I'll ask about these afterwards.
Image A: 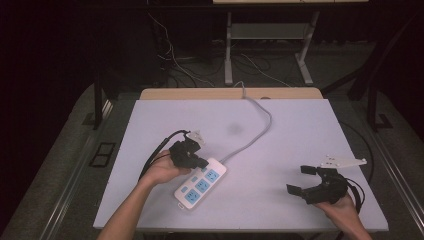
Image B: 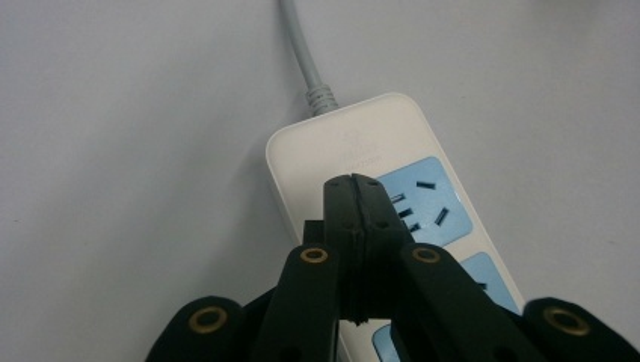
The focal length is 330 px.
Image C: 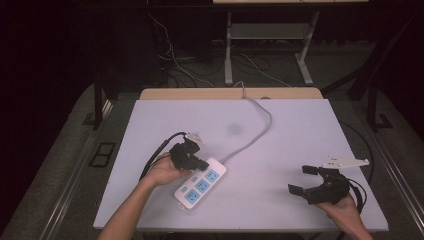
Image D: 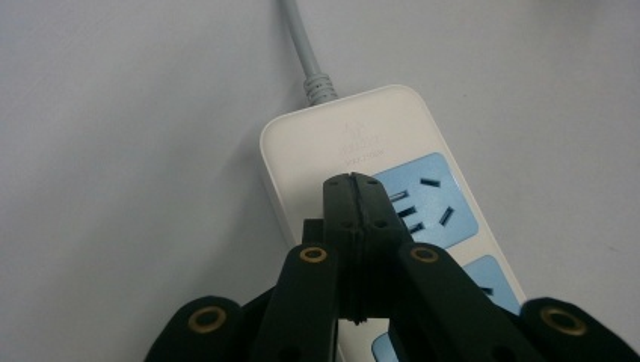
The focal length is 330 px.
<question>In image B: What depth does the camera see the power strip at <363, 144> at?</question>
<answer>Maybe 0.134 metres.</answer>
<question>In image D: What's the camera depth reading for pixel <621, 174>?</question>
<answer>0.181 metres, roughly.</answer>
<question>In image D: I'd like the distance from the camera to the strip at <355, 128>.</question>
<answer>Somewhere near 0.126 metres.</answer>
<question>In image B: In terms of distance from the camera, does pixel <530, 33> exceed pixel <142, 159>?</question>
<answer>yes</answer>
